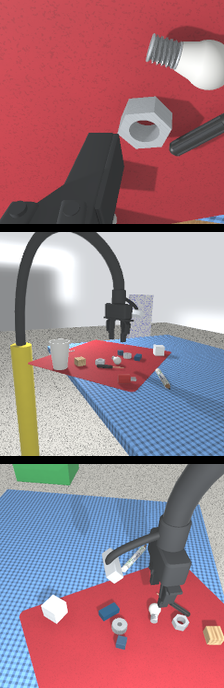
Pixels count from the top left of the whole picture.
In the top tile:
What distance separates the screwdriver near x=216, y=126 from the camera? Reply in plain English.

The distance between the lens and the screwdriver near x=216, y=126 is 21cm.

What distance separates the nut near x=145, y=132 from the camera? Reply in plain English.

The distance between the lens and the nut near x=145, y=132 is 23cm.

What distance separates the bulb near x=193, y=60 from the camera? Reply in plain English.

The distance between the lens and the bulb near x=193, y=60 is 17cm.

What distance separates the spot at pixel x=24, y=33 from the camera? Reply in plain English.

The distance between the lens and the spot at pixel x=24, y=33 is 21cm.

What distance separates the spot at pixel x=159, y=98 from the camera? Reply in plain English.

The distance between the lens and the spot at pixel x=159, y=98 is 22cm.

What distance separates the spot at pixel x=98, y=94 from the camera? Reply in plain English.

The distance between the lens and the spot at pixel x=98, y=94 is 23cm.

